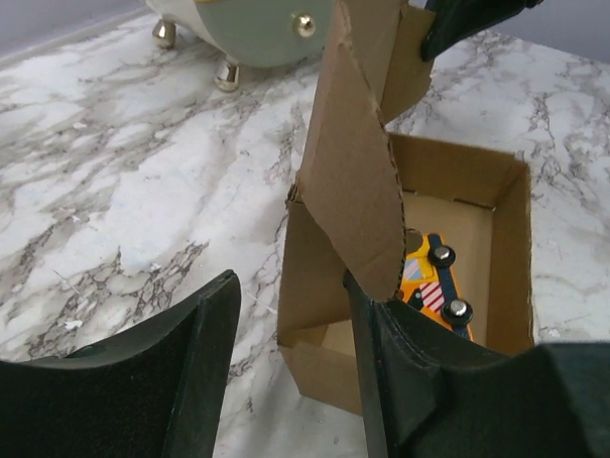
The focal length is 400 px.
please estimate depth for the point at x=443, y=23
Answer in inches. Don't use digits.
nine inches
please estimate depth for the point at x=58, y=275
Answer in inches. Don't use digits.
ten inches
please estimate depth for the point at x=36, y=6
Answer in inches. Don't use digits.
eighteen inches
please estimate depth for the point at x=90, y=338
Answer in inches. Don't use digits.
nine inches
please estimate depth for the point at x=270, y=175
Answer in inches. Don't use digits.
thirteen inches
please estimate depth for the point at x=222, y=299
Answer in inches. Don't use digits.
five inches
how far apart the point at x=222, y=299 and the point at x=443, y=23
Answer in inches. Don't use digits.
nine inches
